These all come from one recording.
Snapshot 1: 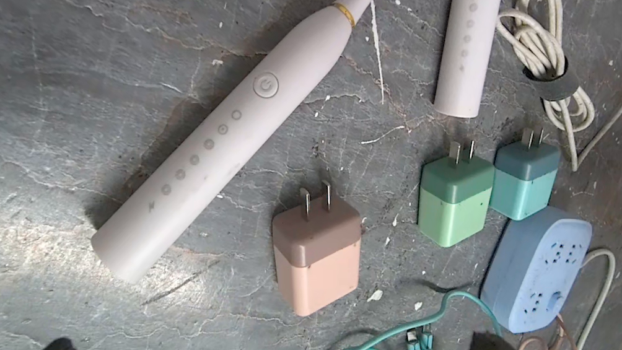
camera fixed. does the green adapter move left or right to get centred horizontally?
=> left
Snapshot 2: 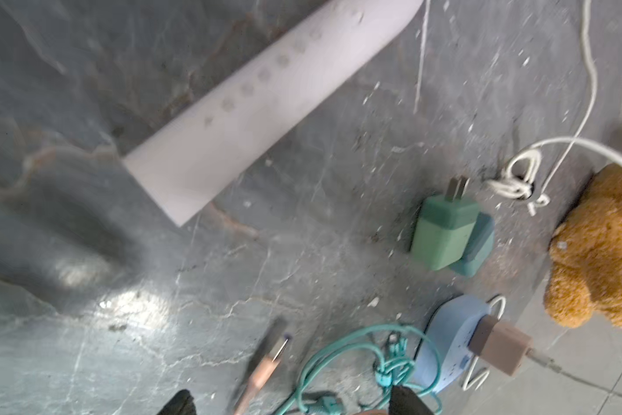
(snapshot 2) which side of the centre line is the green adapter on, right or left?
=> right
